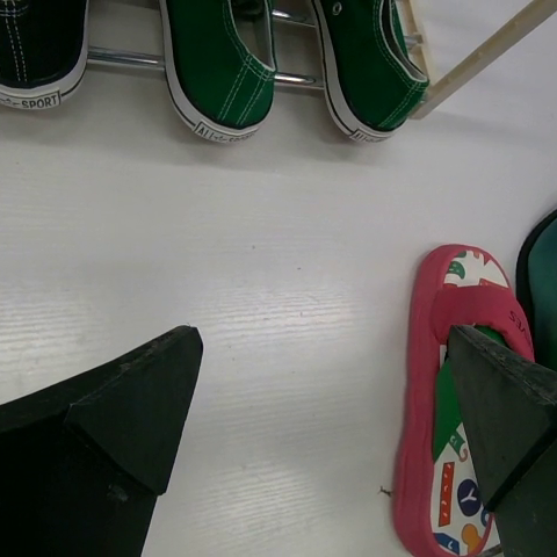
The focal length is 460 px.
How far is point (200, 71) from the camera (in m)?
0.270
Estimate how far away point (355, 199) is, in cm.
39.1
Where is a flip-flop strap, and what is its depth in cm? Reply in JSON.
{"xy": [491, 306], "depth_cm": 33.0}
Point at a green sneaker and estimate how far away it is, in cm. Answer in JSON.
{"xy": [219, 81], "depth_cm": 26.7}
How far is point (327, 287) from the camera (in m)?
0.361
